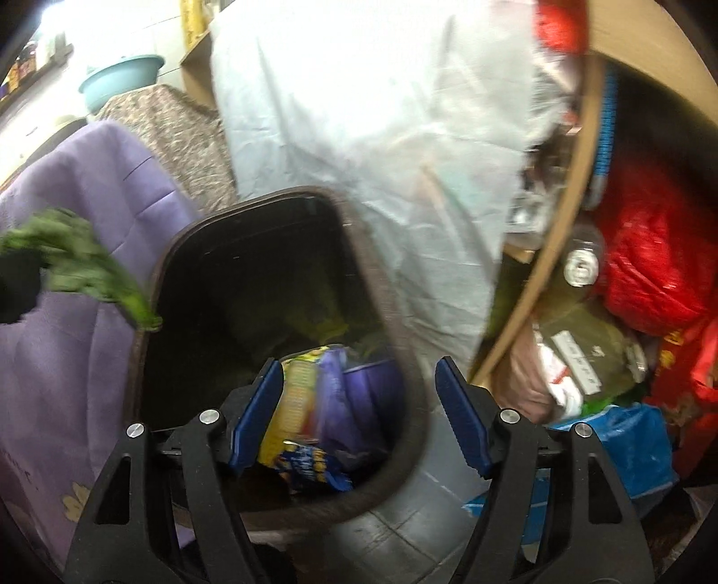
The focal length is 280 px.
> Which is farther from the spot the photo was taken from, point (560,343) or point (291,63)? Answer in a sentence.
Ranking point (560,343) and point (291,63) by depth, the farther comes out as point (560,343).
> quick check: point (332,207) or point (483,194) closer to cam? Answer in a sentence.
Between point (332,207) and point (483,194), the lens is nearest to point (483,194).
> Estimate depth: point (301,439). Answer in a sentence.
Seen from the camera, point (301,439) lies at a depth of 27.9 centimeters.
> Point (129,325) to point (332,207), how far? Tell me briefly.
The estimated distance from point (332,207) to point (129,325) is 22.0 centimeters.
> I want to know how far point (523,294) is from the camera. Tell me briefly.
The distance between the lens and point (523,294) is 29.4 centimeters.
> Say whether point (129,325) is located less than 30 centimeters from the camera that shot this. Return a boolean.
True
